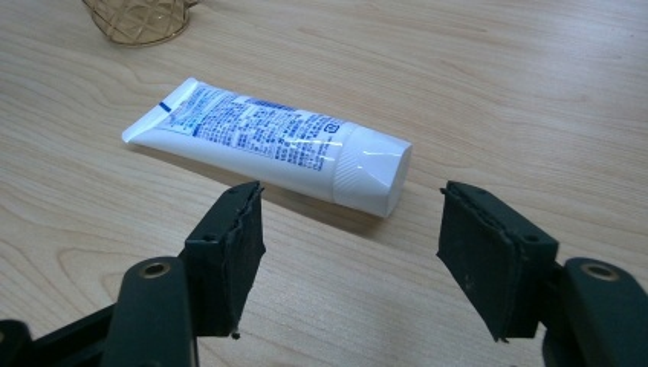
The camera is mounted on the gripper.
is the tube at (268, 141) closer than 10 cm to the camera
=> no
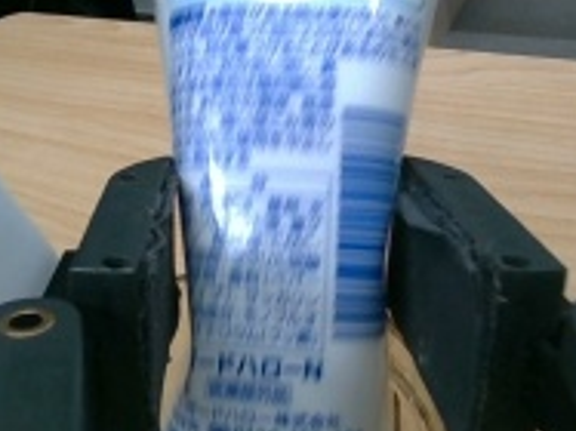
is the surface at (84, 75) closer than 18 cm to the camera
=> no
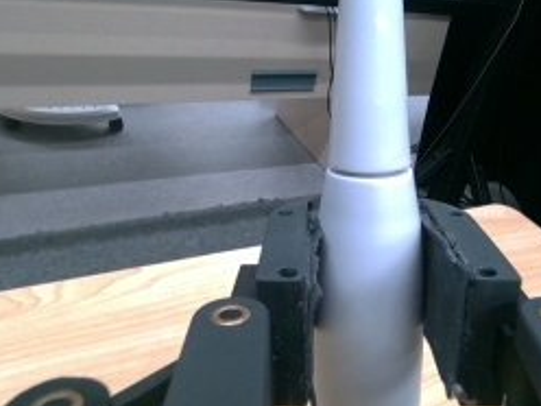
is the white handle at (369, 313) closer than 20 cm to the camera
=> yes
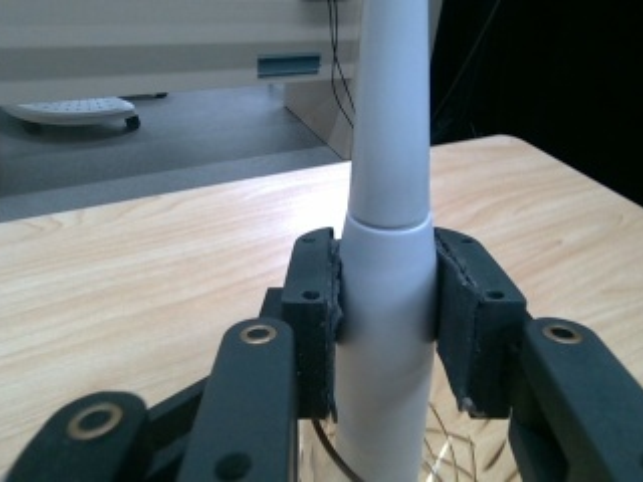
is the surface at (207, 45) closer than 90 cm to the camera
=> no
